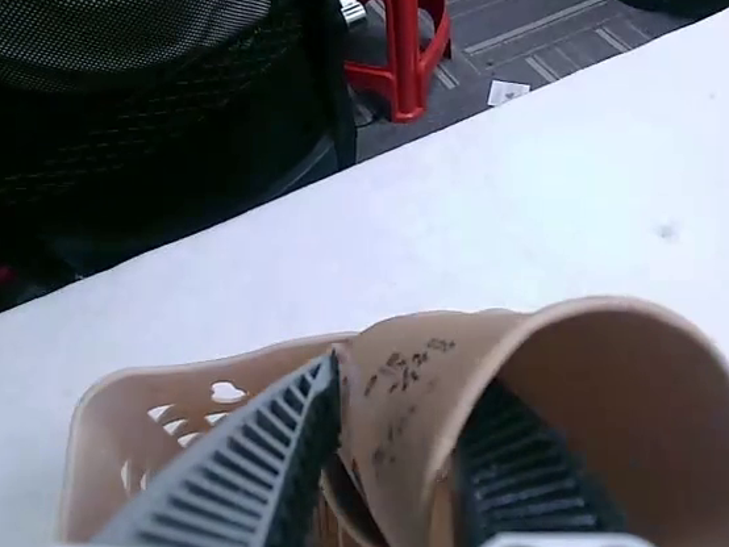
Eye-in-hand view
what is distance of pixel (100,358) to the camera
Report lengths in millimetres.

370 mm.

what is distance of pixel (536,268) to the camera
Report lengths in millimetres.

382 mm.

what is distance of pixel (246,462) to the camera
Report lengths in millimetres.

98 mm.

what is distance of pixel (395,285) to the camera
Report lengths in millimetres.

383 mm.

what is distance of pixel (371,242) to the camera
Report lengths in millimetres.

402 mm.

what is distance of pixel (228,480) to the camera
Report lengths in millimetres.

94 mm.

